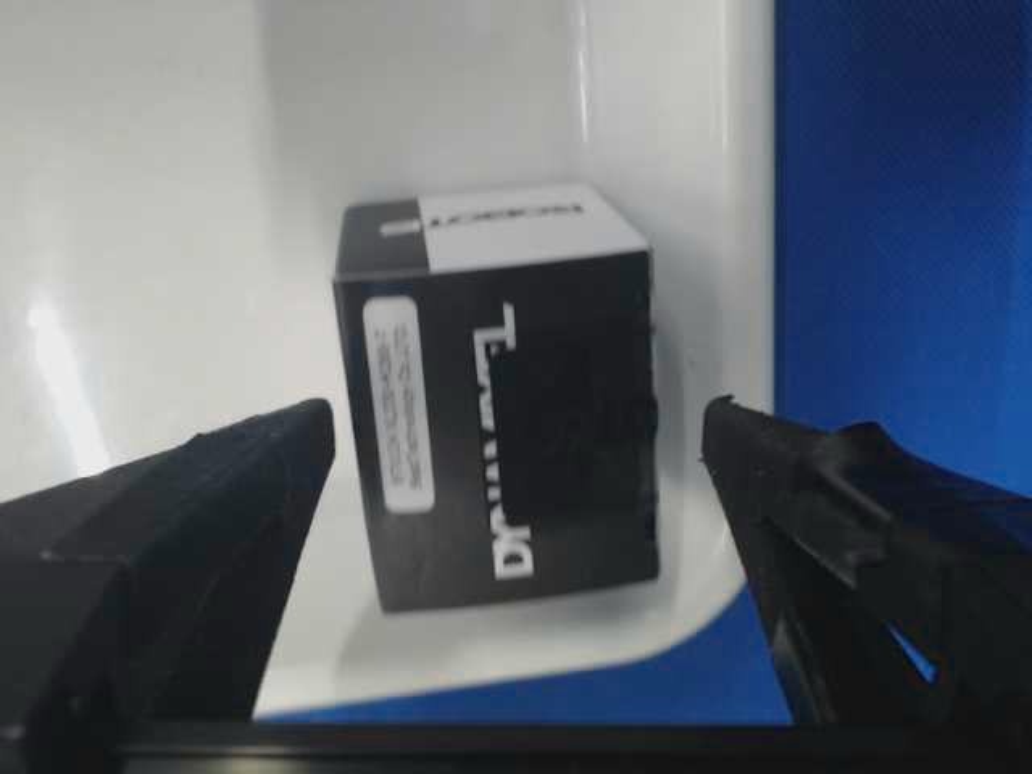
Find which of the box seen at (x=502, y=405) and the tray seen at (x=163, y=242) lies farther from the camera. the tray
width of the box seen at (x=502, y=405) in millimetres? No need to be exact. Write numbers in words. forty-three millimetres
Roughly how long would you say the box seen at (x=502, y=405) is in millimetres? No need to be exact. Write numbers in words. sixty-nine millimetres
